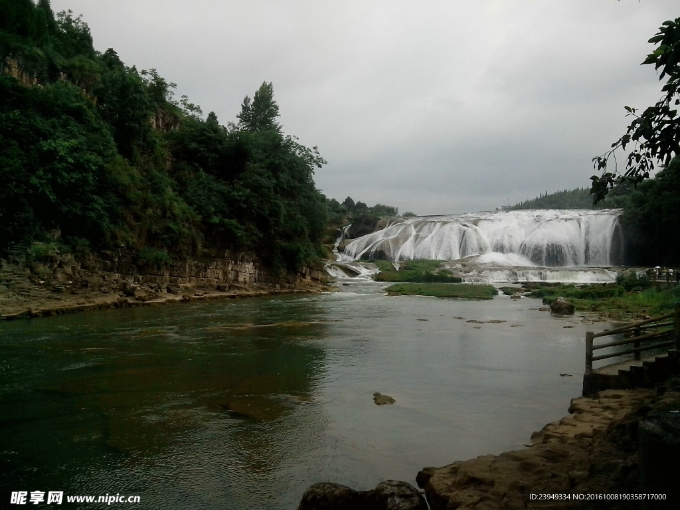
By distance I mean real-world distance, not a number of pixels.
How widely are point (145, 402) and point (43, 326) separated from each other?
8.48m

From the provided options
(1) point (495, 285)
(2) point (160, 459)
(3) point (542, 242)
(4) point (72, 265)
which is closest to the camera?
(2) point (160, 459)

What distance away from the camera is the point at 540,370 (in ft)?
29.4

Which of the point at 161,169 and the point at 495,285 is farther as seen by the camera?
the point at 495,285

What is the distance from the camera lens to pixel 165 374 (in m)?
8.01

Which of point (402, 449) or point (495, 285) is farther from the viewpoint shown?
point (495, 285)

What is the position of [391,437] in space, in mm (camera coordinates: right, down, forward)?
(596, 2118, 5414)

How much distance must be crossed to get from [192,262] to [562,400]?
1965cm

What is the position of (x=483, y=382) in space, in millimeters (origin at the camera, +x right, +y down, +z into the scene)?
(2467, 2193, 8023)

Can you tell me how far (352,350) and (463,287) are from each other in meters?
17.9

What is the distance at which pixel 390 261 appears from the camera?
125ft

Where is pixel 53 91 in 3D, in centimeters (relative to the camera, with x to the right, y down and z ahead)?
(-1115, -635, 1820)

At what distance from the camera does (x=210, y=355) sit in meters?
9.68

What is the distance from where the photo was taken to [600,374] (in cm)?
699

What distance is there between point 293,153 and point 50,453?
1088 inches

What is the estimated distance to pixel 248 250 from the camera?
1047 inches

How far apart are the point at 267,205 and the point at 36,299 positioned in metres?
13.7

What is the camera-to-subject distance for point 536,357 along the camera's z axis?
10094 mm

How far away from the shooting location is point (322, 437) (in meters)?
5.37

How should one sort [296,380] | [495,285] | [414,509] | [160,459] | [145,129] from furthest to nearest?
[495,285]
[145,129]
[296,380]
[160,459]
[414,509]

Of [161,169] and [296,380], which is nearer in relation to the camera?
[296,380]

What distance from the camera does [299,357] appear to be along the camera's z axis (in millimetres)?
9633

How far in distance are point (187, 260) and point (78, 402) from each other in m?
17.3
